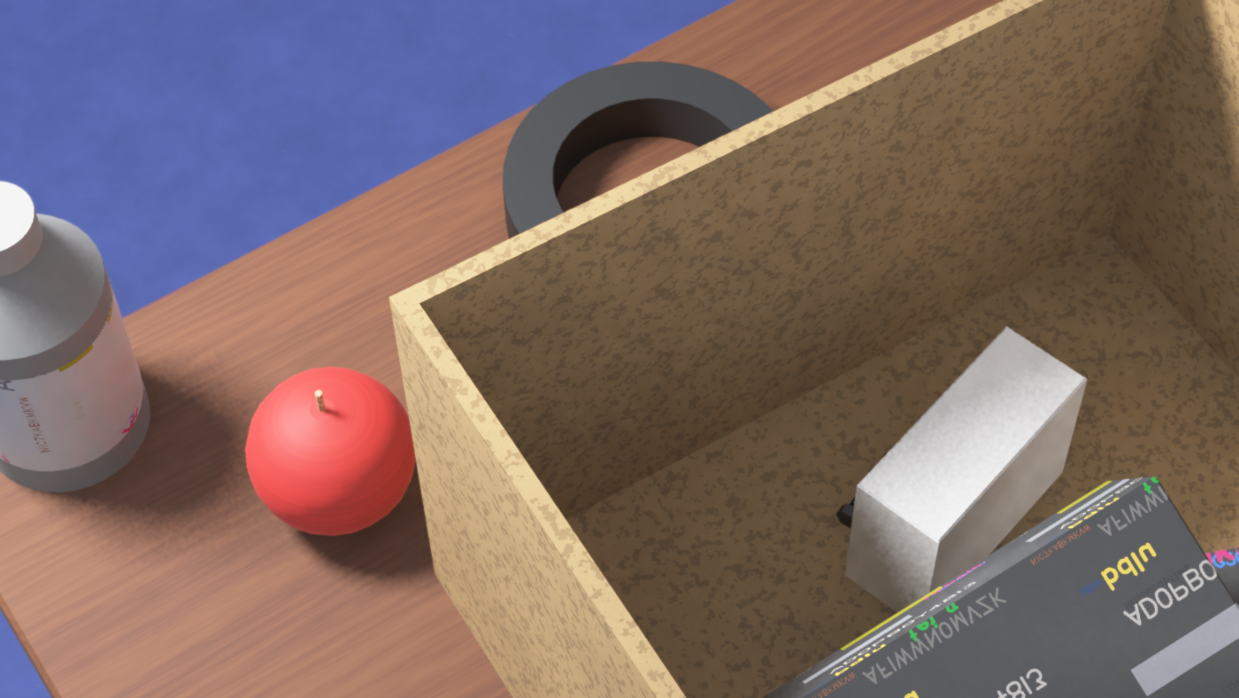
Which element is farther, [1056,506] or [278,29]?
[278,29]

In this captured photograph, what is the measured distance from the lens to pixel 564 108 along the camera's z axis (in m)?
0.93

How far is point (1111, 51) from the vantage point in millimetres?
813

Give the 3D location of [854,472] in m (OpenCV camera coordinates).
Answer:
(0.085, 0.045, 0.861)

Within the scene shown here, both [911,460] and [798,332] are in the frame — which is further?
[798,332]

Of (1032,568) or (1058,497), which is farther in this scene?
(1058,497)

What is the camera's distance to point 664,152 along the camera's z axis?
3.112 feet

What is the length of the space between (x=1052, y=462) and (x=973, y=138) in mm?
120

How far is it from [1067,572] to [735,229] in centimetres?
15.6

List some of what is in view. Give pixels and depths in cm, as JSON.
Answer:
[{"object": "box", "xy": [964, 472], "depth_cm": 78.7}]

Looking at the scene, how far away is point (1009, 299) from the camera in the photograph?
2.960 ft

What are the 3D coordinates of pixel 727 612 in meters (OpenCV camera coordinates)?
(0.038, 0.092, 0.829)

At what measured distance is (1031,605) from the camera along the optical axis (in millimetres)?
701

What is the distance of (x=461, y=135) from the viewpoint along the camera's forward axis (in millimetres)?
2122

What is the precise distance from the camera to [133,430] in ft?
2.84

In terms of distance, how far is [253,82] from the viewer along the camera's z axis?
2.16 m

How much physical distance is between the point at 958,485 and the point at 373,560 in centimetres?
21.2

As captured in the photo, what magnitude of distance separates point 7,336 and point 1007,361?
33.7 cm
